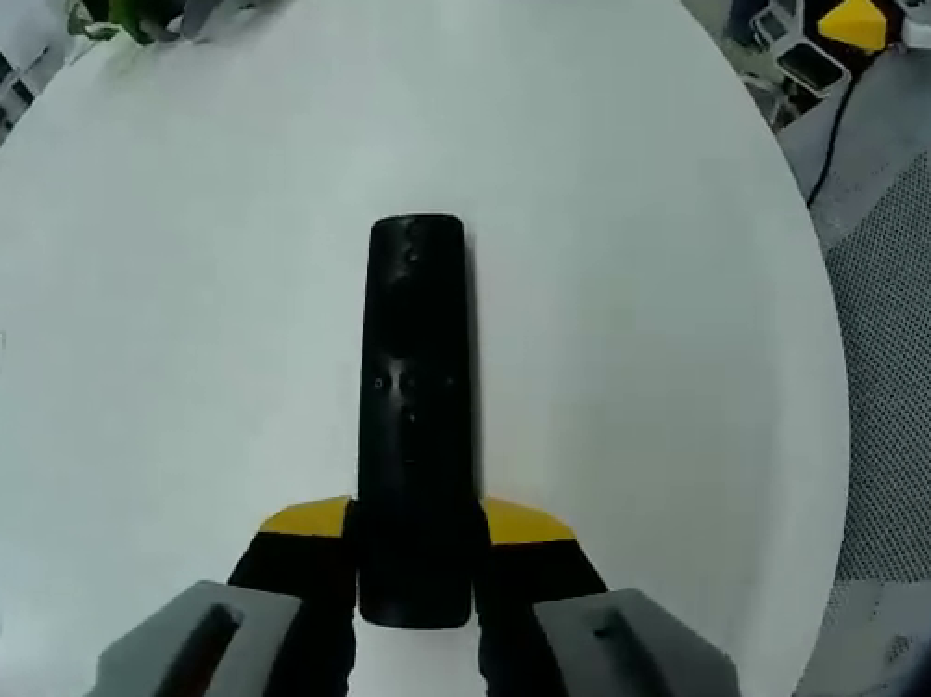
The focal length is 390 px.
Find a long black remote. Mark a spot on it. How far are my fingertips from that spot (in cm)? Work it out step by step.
Where the fingertips would meet: at (410, 454), depth ≈ 12.4 cm
Long black remote: at (418, 510), depth ≈ 10.4 cm
Forward = object depth − fingertip depth = 10.4 − 12.4 = -2.0 cm
Right of the fingertips ≈ 0.3 cm
Down from the fingertips ≈ 1.1 cm
Distance = √(forward² + right² + down²) = √((-2.0)² + 0.3² + 1.1²) = 2.3 cm
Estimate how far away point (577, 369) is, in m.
0.140
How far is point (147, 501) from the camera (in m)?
0.135
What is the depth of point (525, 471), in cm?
12.9
